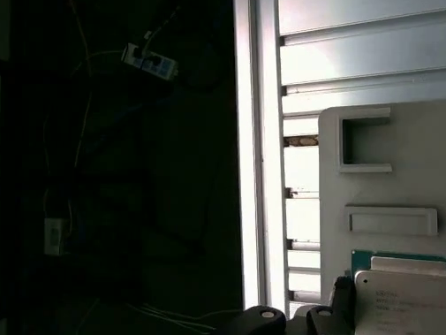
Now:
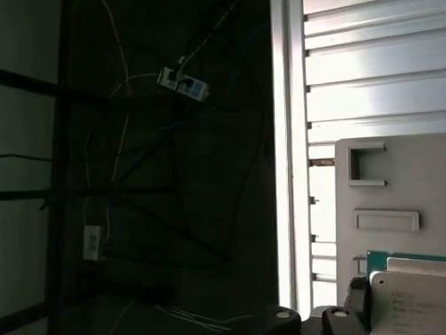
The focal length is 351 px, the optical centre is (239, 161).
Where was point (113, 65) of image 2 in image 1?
[71, 41]
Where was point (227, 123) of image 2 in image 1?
[198, 104]
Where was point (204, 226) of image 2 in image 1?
[175, 216]
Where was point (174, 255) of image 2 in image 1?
[143, 247]
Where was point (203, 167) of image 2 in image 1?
[173, 152]
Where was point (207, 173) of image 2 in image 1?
[177, 159]
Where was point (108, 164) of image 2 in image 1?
[68, 151]
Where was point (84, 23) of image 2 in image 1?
out of view
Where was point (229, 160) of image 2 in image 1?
[201, 144]
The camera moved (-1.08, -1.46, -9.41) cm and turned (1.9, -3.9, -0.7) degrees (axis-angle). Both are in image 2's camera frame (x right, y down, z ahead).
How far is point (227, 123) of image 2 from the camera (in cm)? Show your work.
Same point in image 1: (198, 104)
Lens distortion: small
Corrected for the turn = (198, 104) rotated by (-1.9, 3.9, 0.7) degrees = (223, 116)
Shift in y = 116 − 123 = -7 px, too small to triangulate
Depth by eye ≈ 128.1 cm
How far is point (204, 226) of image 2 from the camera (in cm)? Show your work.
Same point in image 1: (175, 216)
Lens distortion: small
Corrected for the turn = (175, 216) rotated by (-1.9, 3.9, 0.7) degrees = (198, 227)
Shift in x = 198 − 204 = -6 px, too small to triangulate
Depth by eye ≈ 126.9 cm
